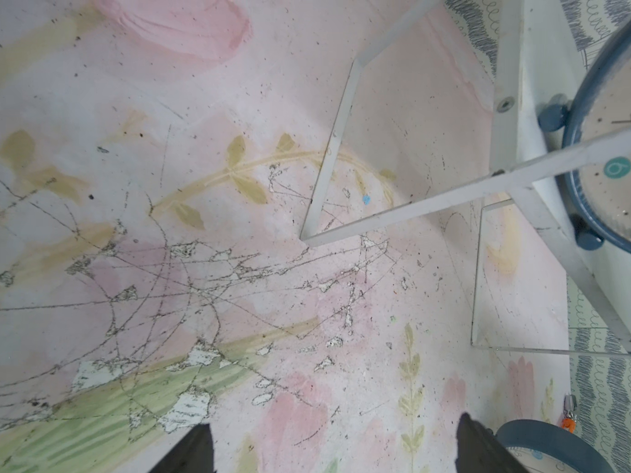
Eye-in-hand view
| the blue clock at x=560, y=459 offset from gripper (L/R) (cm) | right 22.7 |
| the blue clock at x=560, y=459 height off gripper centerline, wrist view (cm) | down 21.6 |
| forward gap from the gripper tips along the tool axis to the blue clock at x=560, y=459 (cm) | 13.3 |
